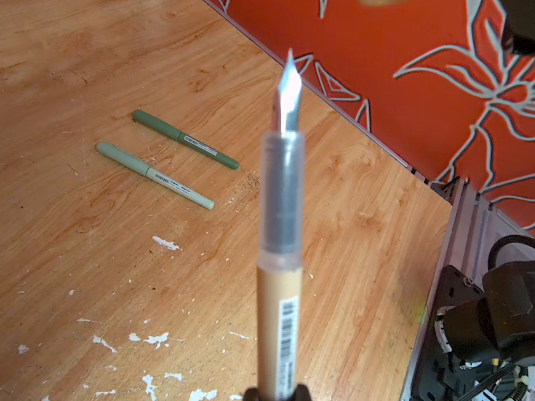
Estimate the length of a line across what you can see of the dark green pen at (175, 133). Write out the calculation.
Actual size ~ 14.0 cm
Edge pixels: (133, 112), (238, 165)
Size in the image = sqrt((238 - 133)**2 + (165 - 112)**2) = 118 px
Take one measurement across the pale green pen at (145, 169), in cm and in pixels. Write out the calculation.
Actual size ~ 13.9 cm
Edge pixels: (97, 144), (213, 204)
Size in the image = sqrt((213 - 97)**2 + (204 - 144)**2) = 131 px
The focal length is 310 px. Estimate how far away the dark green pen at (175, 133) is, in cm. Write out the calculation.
Distance = focal length * actual size / size in the image = 310 * 14.0 / 118 = 36.8 cm
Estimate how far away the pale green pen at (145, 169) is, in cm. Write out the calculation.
Distance = focal length * actual size / size in the image = 310 * 13.9 / 131 = 32.9 cm
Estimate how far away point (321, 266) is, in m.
0.38
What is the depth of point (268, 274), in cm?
7.5
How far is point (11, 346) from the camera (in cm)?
24.4
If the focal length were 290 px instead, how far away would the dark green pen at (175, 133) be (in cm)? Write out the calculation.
Distance = focal length * actual size / size in the image = 290 * 14.0 / 118 = 34.4 cm
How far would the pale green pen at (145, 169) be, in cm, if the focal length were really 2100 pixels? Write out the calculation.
Distance = focal length * actual size / size in the image = 2100 * 13.9 / 131 = 222.8 cm
